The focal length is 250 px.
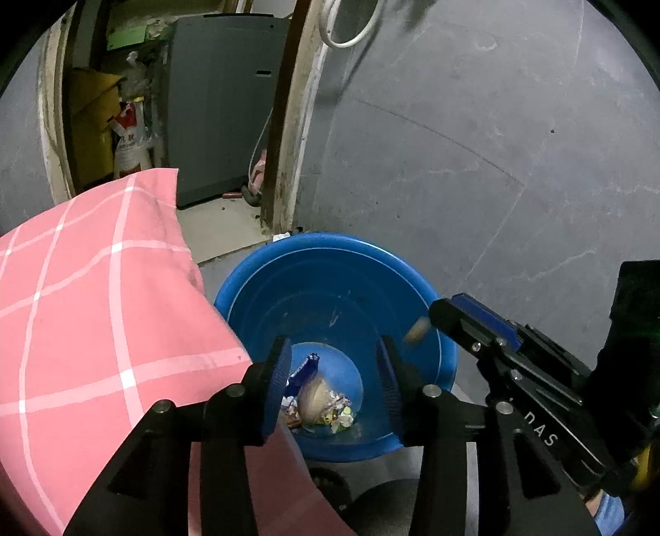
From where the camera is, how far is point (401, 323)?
34.0 cm

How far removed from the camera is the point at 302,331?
47.4 centimetres

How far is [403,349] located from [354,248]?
152mm

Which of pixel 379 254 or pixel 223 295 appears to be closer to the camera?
pixel 223 295

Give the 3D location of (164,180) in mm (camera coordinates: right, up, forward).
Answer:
(-200, 117, 238)

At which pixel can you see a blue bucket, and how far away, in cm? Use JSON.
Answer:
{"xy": [330, 240], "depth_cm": 33.0}

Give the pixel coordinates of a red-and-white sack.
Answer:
(130,144)

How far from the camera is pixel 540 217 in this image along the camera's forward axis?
37.2 centimetres

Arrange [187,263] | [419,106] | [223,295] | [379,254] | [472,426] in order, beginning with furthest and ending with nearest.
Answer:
[419,106], [379,254], [223,295], [187,263], [472,426]

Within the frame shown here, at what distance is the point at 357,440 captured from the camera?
0.21 m

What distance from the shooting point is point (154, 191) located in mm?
217

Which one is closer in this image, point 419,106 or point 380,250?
point 380,250

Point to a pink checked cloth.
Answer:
[103, 309]

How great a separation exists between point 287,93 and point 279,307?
25.69 inches

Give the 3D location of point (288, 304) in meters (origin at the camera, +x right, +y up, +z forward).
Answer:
(-0.068, -0.042, 0.395)

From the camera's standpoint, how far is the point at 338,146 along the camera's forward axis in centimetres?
73.9

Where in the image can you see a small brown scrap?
(417, 330)

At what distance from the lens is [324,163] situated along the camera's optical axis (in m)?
0.82

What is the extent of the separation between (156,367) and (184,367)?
0.02 metres

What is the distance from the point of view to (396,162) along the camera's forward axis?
607 millimetres

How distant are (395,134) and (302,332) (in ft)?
1.76
